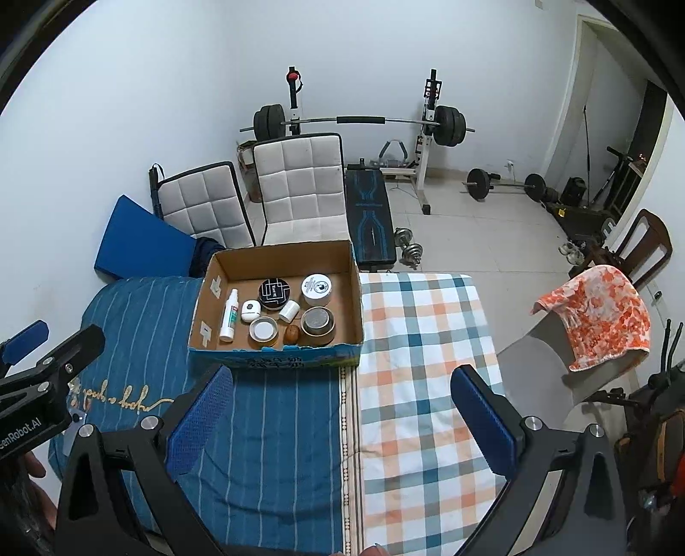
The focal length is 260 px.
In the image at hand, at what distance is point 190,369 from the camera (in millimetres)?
509

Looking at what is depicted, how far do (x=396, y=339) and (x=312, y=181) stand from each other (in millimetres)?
862

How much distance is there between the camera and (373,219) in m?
1.637

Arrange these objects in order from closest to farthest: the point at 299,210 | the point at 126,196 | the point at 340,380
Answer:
1. the point at 340,380
2. the point at 126,196
3. the point at 299,210

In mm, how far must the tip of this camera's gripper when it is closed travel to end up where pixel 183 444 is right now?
85

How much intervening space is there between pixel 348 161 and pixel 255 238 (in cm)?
130.6

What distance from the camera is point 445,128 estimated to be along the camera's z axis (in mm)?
1460

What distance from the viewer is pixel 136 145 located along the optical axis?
2.291 feet

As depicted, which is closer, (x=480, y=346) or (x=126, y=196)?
(x=480, y=346)

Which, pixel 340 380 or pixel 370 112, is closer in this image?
pixel 340 380

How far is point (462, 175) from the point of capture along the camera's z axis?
85.80 inches

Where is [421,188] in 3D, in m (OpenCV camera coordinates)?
(0.669, -0.850, 2.021)

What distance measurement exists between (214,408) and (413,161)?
236.6 centimetres

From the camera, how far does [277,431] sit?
440mm

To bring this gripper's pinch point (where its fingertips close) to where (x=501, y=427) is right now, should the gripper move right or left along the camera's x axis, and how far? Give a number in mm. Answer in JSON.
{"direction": "right", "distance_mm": 51}

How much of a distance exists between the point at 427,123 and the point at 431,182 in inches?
28.85

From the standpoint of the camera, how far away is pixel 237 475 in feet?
1.251

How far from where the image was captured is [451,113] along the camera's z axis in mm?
1381

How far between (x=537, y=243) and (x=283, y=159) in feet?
6.686

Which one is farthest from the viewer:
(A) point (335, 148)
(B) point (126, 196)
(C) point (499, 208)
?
(C) point (499, 208)

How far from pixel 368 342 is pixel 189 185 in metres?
0.952

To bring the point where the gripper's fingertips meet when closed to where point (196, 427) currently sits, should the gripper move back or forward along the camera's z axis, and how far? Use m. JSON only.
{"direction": "back", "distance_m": 0.054}

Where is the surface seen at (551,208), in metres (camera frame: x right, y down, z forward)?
(2.150, -0.831, 1.965)

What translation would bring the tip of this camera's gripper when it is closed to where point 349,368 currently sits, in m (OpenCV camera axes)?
(0.015, 0.122, 0.388)

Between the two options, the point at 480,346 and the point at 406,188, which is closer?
the point at 480,346

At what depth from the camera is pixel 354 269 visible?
545 mm

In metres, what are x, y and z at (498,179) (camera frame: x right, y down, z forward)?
(1.572, -1.107, 2.140)
